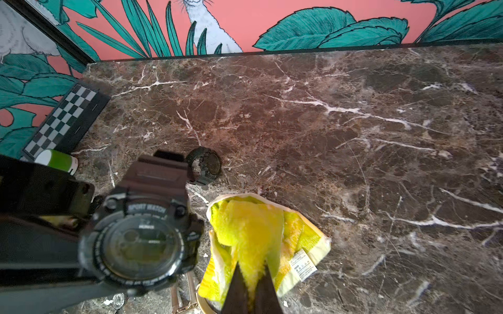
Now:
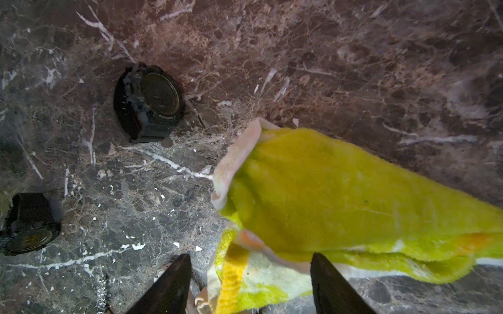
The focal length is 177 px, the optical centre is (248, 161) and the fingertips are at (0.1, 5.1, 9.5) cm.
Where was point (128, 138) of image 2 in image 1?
[187, 180]
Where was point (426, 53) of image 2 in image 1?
[335, 178]
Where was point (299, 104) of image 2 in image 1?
[278, 185]
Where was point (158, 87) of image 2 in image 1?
[212, 160]
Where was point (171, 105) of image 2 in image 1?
[215, 169]
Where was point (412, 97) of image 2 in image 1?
[328, 195]
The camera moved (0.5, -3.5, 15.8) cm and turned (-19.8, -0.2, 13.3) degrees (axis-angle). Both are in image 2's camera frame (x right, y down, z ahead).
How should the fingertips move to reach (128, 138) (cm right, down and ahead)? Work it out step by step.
Same point in image 1: (187, 180)
Lens distortion: small
Without the rotation = (187, 180) rotated by (19.8, 0.2, -13.3) degrees = (186, 132)
Disparity in x = 186 - 128 = 58 px
Pixels from centre = 186 - 248 = -62 px
Depth = (focal length × move right - pixels from centre × move ahead) / disparity = (177 × 0.5 - (-62) × 15.8) / 58 = (88.5 - (-979.6)) / 58 = 1068.1 / 58 = 18.4 cm
Right of the camera ≈ -12.6 cm
Down from the camera ≈ -2.2 cm
From the fingertips = (right, down, depth) - fingertips = (-12.6, -2.2, 18.4) - (0.1, 5.1, 9.5) = (-12.7, -7.3, 8.9) cm
Is that point where the fingertips would close? no
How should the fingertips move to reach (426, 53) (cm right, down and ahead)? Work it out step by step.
Same point in image 1: (335, 178)
Lens distortion: small
Without the rotation = (335, 178) rotated by (19.8, 0.2, -13.3) degrees = (334, 94)
Disparity in x = 334 - 426 = -92 px
Pixels from centre = 334 - 248 = 86 px
Depth = (focal length × move right - pixels from centre × move ahead) / disparity = (177 × 0.5 - 86 × 15.8) / (-92) = (88.5 - 1358.8) / (-92) = -1270.3 / (-92) = 13.8 cm
Right of the camera ≈ 13.9 cm
Down from the camera ≈ -7.9 cm
From the fingertips = (right, down, depth) - fingertips = (13.9, -7.9, 13.8) - (0.1, 5.1, 9.5) = (13.8, -13.0, 4.3) cm
Is that point where the fingertips would close? no
